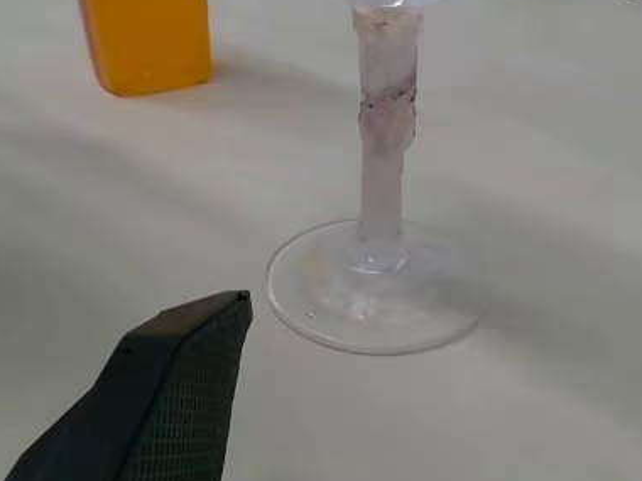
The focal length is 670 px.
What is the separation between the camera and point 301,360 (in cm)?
17.4

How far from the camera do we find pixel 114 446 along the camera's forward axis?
2.52 inches

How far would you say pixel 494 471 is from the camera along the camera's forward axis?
0.140 meters

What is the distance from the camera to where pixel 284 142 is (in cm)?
29.1

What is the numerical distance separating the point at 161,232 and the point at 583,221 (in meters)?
0.146

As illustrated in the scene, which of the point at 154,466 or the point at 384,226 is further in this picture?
the point at 384,226

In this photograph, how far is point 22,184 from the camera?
0.259 m

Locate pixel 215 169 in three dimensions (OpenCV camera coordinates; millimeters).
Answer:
(-40, -28, 267)

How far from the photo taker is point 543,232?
22.4 centimetres

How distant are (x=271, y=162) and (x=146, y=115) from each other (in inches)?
3.24

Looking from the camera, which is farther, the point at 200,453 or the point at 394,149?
the point at 394,149

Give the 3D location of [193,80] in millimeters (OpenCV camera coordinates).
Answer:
(-64, -82, 351)

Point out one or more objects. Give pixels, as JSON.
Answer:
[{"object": "wine glass", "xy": [380, 97]}, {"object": "pale tabletop", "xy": [615, 183]}]

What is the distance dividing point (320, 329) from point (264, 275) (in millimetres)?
31

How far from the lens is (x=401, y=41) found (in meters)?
0.153

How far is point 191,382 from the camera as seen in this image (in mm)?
79

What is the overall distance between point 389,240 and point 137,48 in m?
0.196

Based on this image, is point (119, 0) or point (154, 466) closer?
point (154, 466)
